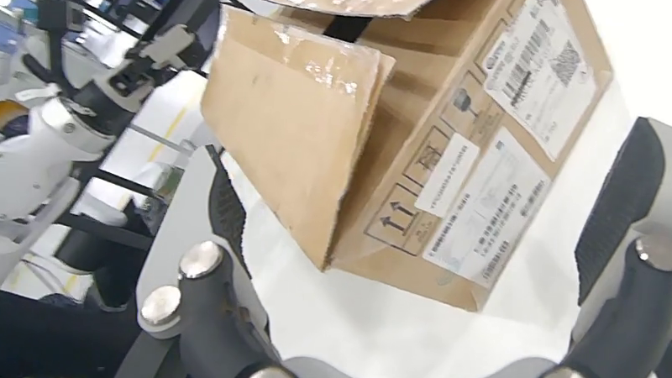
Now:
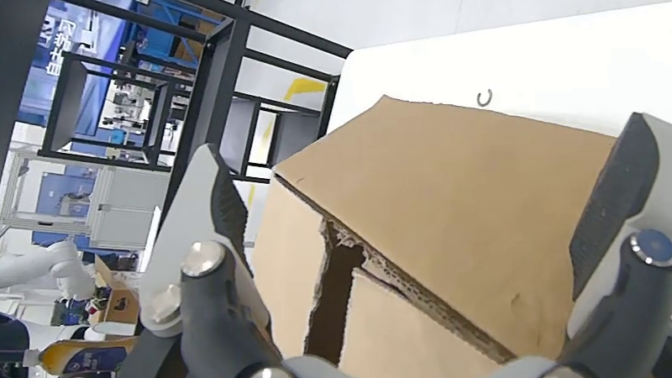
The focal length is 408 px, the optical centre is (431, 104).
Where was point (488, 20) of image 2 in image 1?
hidden
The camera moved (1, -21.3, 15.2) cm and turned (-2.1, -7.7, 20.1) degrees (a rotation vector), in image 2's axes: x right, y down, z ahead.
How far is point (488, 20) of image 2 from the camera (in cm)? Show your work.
Match in image 1: hidden, so can't triangulate
Depth ≈ 134.4 cm
